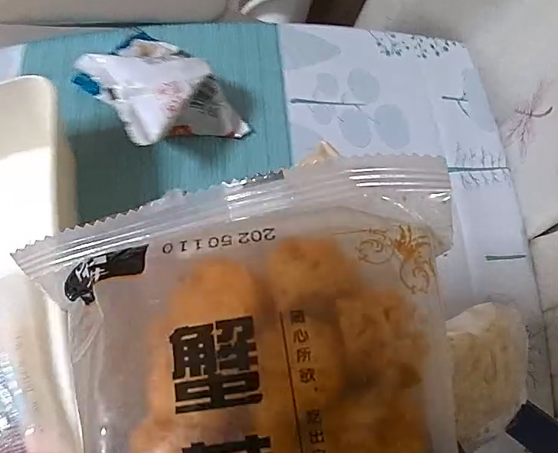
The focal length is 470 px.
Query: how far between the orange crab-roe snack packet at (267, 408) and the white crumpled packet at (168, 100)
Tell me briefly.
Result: Just about 25.5 centimetres.
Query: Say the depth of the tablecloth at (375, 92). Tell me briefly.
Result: 40.6 centimetres or so.
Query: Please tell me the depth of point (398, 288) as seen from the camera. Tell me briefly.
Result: 8.9 centimetres from the camera.
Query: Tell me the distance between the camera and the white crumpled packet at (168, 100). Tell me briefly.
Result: Somewhere near 29.5 centimetres.
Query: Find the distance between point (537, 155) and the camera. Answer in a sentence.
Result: The depth is 36.9 centimetres.
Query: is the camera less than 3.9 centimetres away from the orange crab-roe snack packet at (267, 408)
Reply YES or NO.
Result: NO
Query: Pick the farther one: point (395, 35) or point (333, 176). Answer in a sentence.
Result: Point (395, 35) is farther.
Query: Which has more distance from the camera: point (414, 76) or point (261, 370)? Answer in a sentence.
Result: I think point (414, 76).
